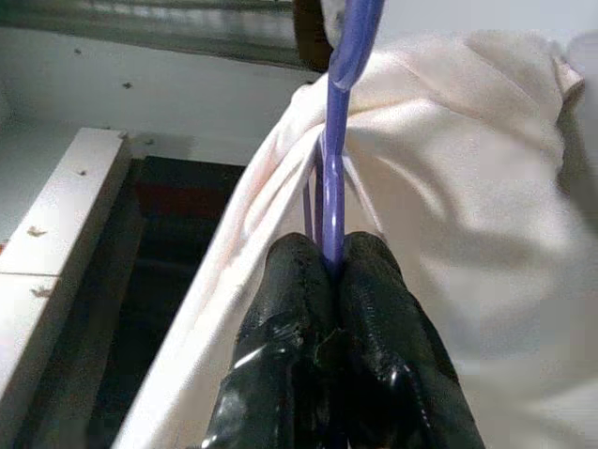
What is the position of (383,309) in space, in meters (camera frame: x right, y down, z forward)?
(0.014, 0.015, 0.065)

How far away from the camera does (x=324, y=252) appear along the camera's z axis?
8.7 centimetres

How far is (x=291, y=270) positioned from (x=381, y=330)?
0.067 ft

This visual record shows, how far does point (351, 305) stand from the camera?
0.07m

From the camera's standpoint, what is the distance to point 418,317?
0.07 metres

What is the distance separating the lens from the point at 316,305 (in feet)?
0.21

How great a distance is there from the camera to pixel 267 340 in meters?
0.06

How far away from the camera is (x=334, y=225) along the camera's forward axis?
9.0 cm

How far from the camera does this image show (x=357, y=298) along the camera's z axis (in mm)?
69

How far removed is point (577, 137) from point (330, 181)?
0.508ft

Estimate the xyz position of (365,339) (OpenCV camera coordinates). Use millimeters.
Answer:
(11, 19, 62)

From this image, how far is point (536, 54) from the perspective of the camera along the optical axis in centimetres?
20.1

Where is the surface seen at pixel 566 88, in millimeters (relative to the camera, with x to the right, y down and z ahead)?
(136, -69, 193)

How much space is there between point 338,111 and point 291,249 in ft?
0.12

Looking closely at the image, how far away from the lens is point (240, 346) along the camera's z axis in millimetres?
62
